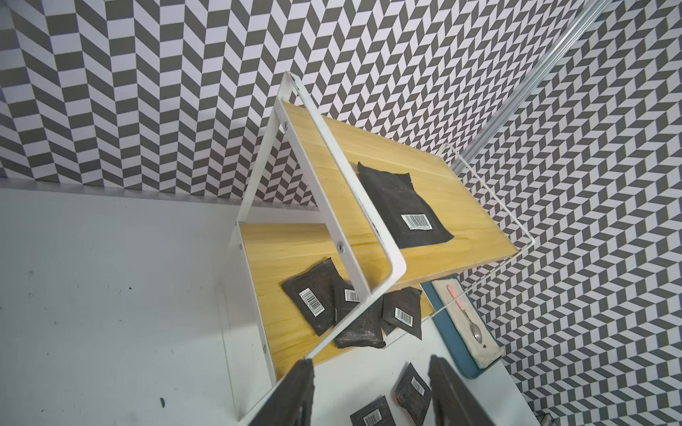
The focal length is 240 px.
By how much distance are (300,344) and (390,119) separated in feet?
1.718

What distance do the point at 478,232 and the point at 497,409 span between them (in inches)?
21.84

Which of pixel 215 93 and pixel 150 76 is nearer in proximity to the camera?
pixel 150 76

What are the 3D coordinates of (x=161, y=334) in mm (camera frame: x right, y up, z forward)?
(-284, -156, 350)

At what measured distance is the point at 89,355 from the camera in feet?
0.987

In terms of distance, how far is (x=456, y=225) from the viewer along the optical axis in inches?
10.94

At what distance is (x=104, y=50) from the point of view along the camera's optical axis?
31.2cm

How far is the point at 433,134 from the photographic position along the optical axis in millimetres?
719

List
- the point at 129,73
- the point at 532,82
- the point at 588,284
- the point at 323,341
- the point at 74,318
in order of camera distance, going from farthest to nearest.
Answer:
the point at 532,82 → the point at 588,284 → the point at 129,73 → the point at 74,318 → the point at 323,341

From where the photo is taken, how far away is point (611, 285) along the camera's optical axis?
584mm

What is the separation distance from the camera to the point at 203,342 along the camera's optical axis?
0.369m

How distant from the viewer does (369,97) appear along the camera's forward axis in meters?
0.534

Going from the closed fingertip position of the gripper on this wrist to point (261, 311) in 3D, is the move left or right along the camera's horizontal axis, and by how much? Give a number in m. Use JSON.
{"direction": "left", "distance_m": 0.108}

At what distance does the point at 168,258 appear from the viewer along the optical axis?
0.416 m

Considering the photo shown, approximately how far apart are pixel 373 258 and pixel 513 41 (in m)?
0.722

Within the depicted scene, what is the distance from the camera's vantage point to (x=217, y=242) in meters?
0.482

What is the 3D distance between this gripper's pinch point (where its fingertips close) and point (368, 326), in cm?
26.3

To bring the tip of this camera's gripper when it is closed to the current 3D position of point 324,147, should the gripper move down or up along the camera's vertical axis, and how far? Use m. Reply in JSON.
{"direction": "up", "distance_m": 0.114}

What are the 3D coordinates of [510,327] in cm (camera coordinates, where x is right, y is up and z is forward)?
(49.7, -31.3, 75.5)

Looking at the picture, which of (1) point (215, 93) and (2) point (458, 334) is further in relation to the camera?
(2) point (458, 334)

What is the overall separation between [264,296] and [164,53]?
35.3 centimetres

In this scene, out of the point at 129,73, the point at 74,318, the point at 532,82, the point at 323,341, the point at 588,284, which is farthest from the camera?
the point at 532,82

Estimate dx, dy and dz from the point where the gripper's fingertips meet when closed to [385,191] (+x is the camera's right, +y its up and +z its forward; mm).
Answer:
(30, 76, 129)

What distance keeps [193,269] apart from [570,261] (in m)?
0.902

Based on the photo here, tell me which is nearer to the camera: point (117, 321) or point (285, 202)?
point (117, 321)

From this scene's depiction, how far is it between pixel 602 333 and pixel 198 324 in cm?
90.8

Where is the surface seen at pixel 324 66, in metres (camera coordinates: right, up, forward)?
(-0.054, 0.272, 0.445)
